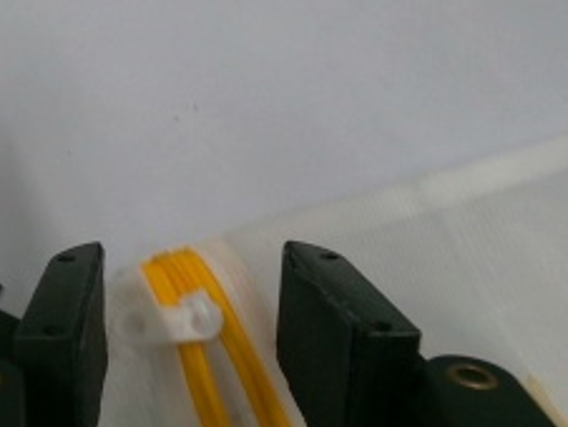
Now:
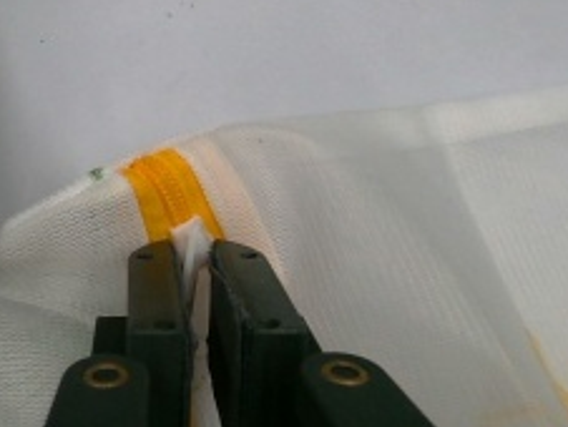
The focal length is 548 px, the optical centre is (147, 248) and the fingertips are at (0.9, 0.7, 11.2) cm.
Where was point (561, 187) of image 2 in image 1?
[549, 237]
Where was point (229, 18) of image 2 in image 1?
[230, 115]
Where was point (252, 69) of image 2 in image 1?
[257, 158]
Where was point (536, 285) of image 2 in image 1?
[538, 330]
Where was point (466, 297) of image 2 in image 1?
[476, 348]
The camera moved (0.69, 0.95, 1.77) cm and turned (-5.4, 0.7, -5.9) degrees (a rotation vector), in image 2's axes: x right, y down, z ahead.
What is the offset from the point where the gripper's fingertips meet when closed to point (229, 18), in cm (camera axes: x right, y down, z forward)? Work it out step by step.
Same point in image 1: (230, 115)
Lens distortion: small
Without the rotation = (230, 115) rotated by (5.4, -0.7, 5.9) degrees = (242, 69)
Disparity in y = 69 - 18 = 51 px
Pixels from centre = 69 - 248 = -179 px
Depth = (focal length · move down - pixels from centre · move ahead) / disparity = (548 · 0.95 - (-179) · 1.77) / 51 = (520.6 - (-316.83)) / 51 = 837.43 / 51 = 16.4 cm
Right of the camera = (x - centre x) · depth / focal length = (229 - 147) · 16.4 / 548 = 2.5 cm
Down from the camera = (y - centre y) · depth / focal length = (18 - 248) · 16.4 / 548 = -6.9 cm
From the fingertips = (right, down, depth) - fingertips = (2.5, -6.9, 16.4) - (0.9, 0.7, 11.2) = (1.6, -7.6, 5.2) cm
Between the fingers? no
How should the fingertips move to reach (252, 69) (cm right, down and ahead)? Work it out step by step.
Same point in image 1: (257, 158)
Lens distortion: small
Without the rotation = (257, 158) rotated by (5.4, -0.7, 5.9) degrees = (264, 116)
Disparity in y = 116 - 69 = 47 px
Pixels from centre = 116 - 248 = -132 px
Depth = (focal length · move down - pixels from centre · move ahead) / disparity = (548 · 0.95 - (-132) · 1.77) / 47 = (520.6 - (-233.64)) / 47 = 754.24 / 47 = 16.0 cm
Right of the camera = (x - centre x) · depth / focal length = (252 - 147) · 16.0 / 548 = 3.1 cm
Down from the camera = (y - centre y) · depth / focal length = (69 - 248) · 16.0 / 548 = -5.2 cm
From the fingertips = (right, down, depth) - fingertips = (3.1, -5.2, 16.0) - (0.9, 0.7, 11.2) = (2.2, -5.9, 4.8) cm
Between the fingers? no
